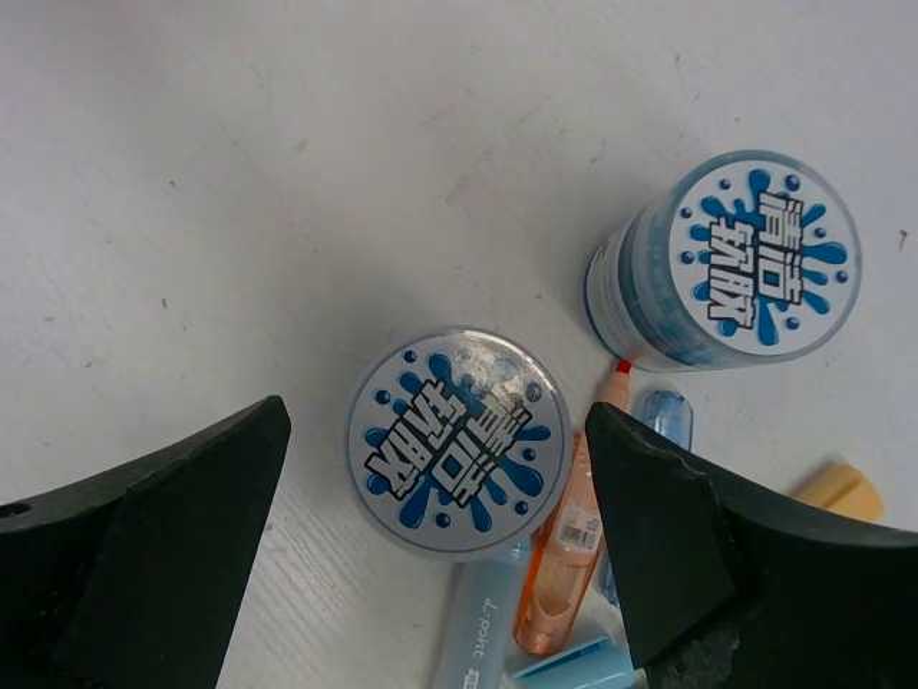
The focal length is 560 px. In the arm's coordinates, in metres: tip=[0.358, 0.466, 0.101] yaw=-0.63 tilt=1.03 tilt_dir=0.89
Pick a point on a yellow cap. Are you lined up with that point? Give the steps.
Yellow cap: at (842, 491)
Going straight down, the gripper lands at: (435, 415)
Error right in the picture ≈ 0.162 m
Error up in the picture ≈ -0.028 m
Picture right, in the arm's axes = (cos(yaw), sin(yaw)) = (cos(-0.63), sin(-0.63)) = (0.808, -0.589)
Picture up, in the arm's axes = (-sin(yaw), cos(yaw)) = (0.589, 0.808)
Move = error right × picture right + error up × picture up = 0.162 × (0.808, -0.589) + (-0.028) × (0.589, 0.808) = (0.114, -0.118) m
Goal = tip + move = (0.358, 0.466) + (0.114, -0.118) = (0.472, 0.348) m
Length of the move = √(0.114² + (-0.118)²) = 0.164 m
Lined up (within 0.02 m)? 0.164 ≥ 0.02, so no
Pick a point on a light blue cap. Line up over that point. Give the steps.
Light blue cap: at (597, 663)
Going straight down, the gripper lands at: (435, 415)
Error right in the picture ≈ 0.061 m
Error up in the picture ≈ -0.088 m
Picture right, in the arm's axes = (cos(yaw), sin(yaw)) = (cos(-0.63), sin(-0.63)) = (0.808, -0.589)
Picture up, in the arm's axes = (-sin(yaw), cos(yaw)) = (0.589, 0.808)
Move = error right × picture right + error up × picture up = 0.061 × (0.808, -0.589) + (-0.088) × (0.589, 0.808) = (-0.003, -0.107) m
Goal = tip + move = (0.358, 0.466) + (-0.003, -0.107) = (0.355, 0.359) m
Length of the move = √((-0.003)² + (-0.107)²) = 0.107 m
Lined up to begin with (within 0.02 m)? 0.107 ≥ 0.02, so no
